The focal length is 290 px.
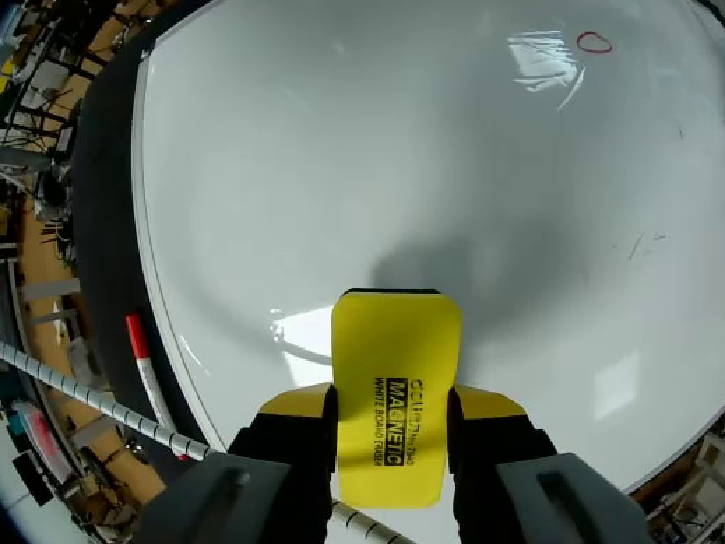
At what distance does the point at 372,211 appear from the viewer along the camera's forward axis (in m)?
0.156

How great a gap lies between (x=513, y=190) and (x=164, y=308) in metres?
0.250

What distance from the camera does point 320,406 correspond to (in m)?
0.085

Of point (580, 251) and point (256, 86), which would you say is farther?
point (256, 86)

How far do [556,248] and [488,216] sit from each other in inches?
1.83

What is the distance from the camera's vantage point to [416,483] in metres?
0.096

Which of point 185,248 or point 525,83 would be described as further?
point 185,248

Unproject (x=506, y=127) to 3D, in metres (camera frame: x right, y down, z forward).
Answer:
(0.081, -0.083, 0.139)

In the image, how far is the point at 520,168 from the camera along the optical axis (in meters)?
0.141

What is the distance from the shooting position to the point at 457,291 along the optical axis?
0.502 feet

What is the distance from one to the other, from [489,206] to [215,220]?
0.166 metres

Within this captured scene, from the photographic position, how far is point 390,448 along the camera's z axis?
0.096 meters

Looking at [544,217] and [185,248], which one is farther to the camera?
[185,248]

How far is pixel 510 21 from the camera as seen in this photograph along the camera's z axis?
0.128 metres

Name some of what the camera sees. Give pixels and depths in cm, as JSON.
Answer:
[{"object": "yellow eraser", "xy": [398, 396], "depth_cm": 9.6}]

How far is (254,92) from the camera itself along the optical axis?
0.528ft

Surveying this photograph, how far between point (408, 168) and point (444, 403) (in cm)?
11.7

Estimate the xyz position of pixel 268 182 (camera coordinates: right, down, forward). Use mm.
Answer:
(-57, -52, 164)
